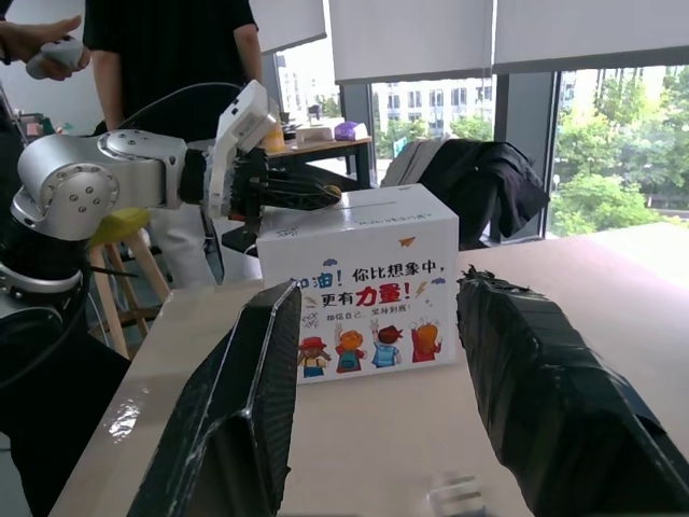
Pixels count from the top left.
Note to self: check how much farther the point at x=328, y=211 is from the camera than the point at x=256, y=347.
Roughly 12.1 inches farther from the camera.
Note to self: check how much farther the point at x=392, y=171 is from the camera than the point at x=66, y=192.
Roughly 26.3 inches farther from the camera.
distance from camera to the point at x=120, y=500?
Roughly 11.9 inches.
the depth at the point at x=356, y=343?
Estimated at 14.2 inches.
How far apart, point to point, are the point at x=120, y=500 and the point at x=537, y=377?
approx 13.4 inches
